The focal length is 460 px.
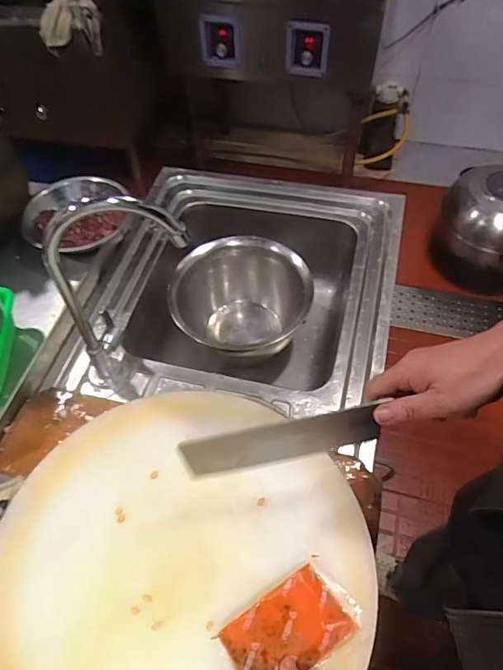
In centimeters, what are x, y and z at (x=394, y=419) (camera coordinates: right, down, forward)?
(12.6, 7.6, 41.0)

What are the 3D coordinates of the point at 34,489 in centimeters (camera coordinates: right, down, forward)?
(-25.8, 18.4, 53.4)

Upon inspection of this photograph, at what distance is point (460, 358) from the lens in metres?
0.404

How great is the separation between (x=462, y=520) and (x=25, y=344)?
2.128 feet

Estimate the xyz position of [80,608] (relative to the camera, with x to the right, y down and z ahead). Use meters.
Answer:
(-0.175, 0.281, 0.456)

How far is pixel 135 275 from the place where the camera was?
84.4 centimetres

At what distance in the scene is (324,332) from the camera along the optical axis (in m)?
0.981

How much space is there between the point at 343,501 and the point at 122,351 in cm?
43.6

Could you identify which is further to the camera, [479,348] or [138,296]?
[138,296]

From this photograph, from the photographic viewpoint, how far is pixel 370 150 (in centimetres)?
248.9

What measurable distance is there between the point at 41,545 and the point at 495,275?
5.881ft

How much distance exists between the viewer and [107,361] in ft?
2.280

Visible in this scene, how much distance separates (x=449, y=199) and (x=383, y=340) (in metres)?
1.330

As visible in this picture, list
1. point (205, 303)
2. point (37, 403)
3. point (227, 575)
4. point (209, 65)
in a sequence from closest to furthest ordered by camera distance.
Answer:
point (227, 575) < point (37, 403) < point (205, 303) < point (209, 65)

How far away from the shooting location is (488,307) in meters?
1.867

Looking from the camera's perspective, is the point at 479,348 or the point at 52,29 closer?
the point at 479,348

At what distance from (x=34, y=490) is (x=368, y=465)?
1.366ft

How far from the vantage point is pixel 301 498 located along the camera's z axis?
1.707ft

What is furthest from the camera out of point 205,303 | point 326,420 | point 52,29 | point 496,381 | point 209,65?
point 209,65

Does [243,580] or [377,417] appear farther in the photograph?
[243,580]

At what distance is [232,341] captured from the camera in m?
0.990

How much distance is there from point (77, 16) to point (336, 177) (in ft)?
4.905

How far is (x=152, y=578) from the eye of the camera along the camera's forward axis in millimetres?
483
